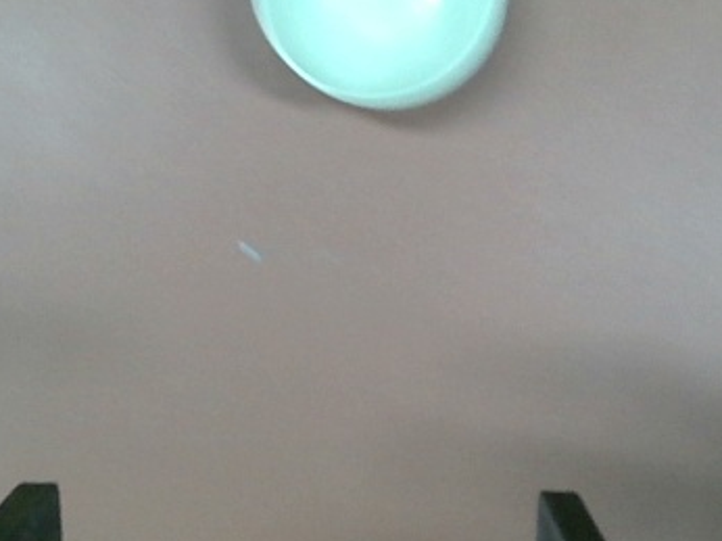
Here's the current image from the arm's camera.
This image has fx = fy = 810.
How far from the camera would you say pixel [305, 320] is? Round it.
Its depth is about 20in.
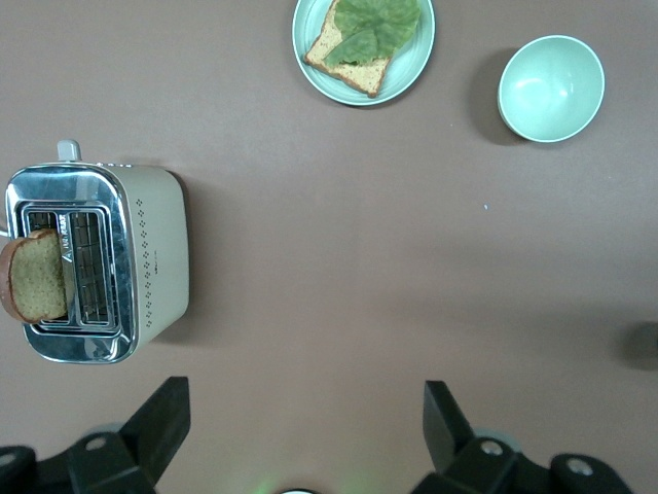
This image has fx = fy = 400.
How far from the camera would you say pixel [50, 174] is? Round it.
Its depth is about 18in.
